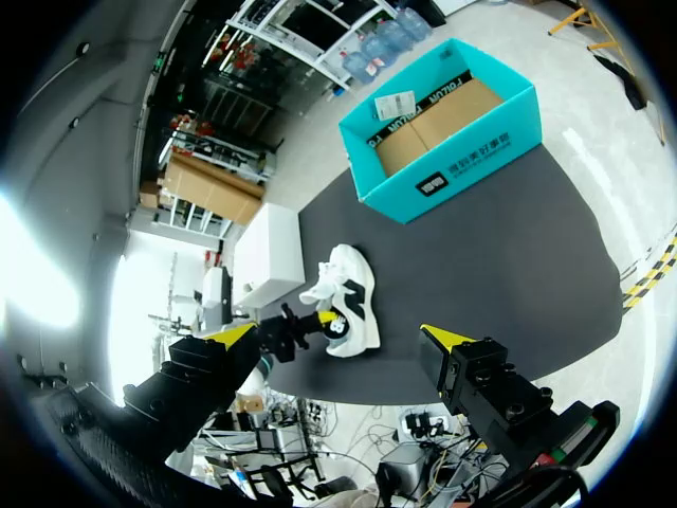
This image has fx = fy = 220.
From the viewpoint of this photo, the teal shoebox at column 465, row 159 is 33 cm away.
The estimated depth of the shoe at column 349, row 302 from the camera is 50 cm.
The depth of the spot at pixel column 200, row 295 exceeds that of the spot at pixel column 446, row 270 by 247 cm.
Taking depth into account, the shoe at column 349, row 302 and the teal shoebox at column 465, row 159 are 39 cm apart.
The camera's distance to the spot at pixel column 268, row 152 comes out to 341 cm.
